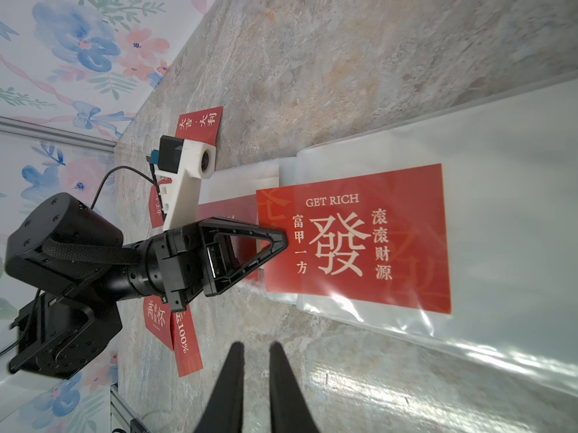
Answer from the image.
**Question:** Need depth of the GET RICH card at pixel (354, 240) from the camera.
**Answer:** 20.6 cm

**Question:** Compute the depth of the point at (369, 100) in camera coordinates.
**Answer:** 22.6 cm

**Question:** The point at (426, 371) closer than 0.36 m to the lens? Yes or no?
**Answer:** Yes

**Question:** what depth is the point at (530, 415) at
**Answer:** 16.2 cm

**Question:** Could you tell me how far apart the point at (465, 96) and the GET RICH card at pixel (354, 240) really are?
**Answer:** 12.1 cm

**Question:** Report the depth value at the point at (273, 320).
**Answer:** 28.6 cm

